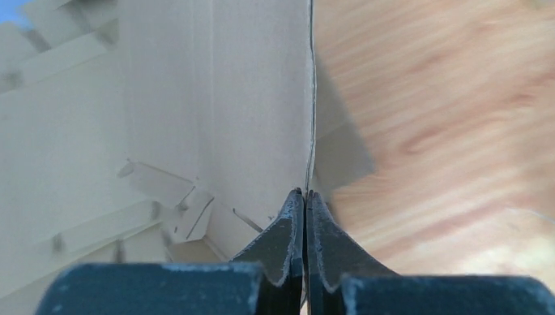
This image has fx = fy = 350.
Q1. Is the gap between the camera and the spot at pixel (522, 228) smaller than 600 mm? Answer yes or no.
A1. Yes.

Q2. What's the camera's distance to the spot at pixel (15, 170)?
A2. Around 455 mm.

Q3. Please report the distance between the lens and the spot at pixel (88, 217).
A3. Around 425 mm.

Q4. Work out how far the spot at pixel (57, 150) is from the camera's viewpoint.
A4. Around 446 mm.

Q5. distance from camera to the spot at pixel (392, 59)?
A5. Around 392 mm.

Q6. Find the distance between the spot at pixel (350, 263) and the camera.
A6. Around 75 mm.

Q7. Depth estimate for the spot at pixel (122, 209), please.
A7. Around 417 mm.

